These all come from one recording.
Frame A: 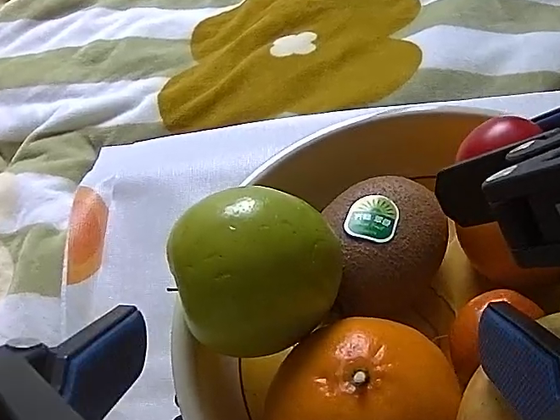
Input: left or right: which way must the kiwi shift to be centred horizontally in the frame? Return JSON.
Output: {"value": "left"}
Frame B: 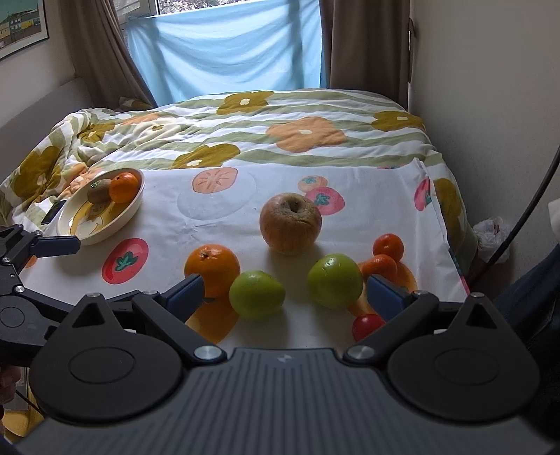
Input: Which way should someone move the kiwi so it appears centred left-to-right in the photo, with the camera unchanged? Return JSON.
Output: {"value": "right"}
